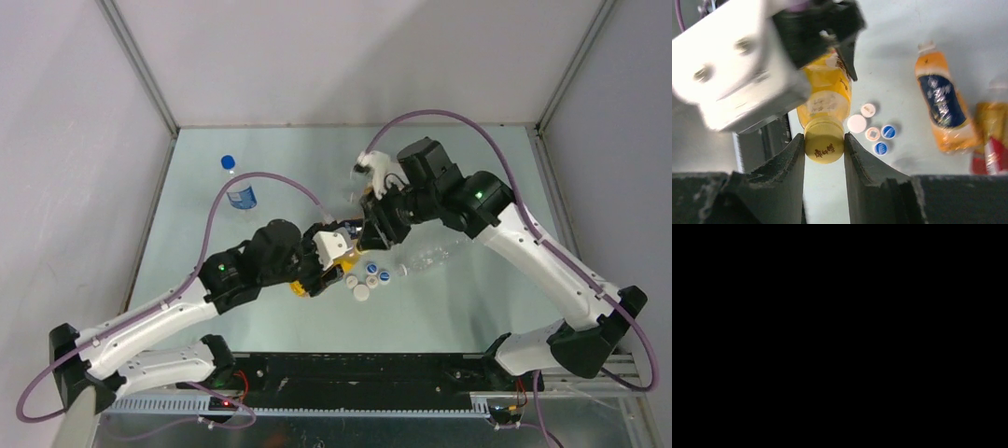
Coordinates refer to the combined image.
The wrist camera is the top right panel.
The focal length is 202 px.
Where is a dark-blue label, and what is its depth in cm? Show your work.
Position in the image: (944, 107)
Edges: (932, 74), (952, 127)
Apparent size = sqrt((952 - 932)^2 + (127 - 74)^2) = 57 px
True size: about 9.8 cm
Depth = focal length * true size / apparent size = 202 * 9.8 / 57 = 34.7 cm
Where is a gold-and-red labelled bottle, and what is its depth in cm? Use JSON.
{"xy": [1000, 140], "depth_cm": 33.3}
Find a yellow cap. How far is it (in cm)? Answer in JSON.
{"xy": [824, 146], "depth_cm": 13.6}
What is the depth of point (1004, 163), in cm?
32.8
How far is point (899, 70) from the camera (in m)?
0.41
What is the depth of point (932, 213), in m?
0.03
